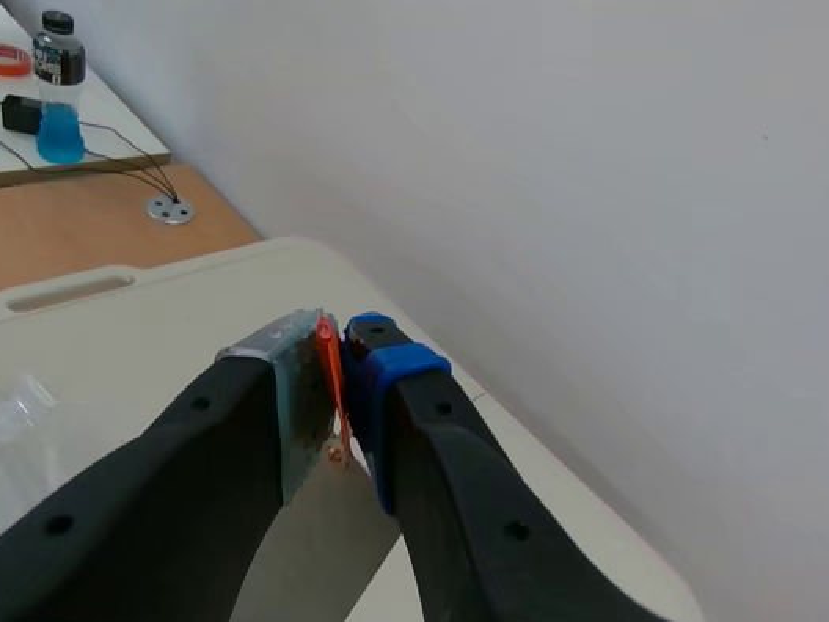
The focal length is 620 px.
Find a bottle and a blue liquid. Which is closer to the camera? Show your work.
Bottle: pixel (57, 51), depth ≈ 85.9 cm
Blue liquid: pixel (62, 143), depth ≈ 97.0 cm
Compare the depths: 85.9 < 97.0
Closer to the camera: bottle
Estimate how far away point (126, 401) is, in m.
0.460
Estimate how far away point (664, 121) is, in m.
0.545
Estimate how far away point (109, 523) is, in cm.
6.4
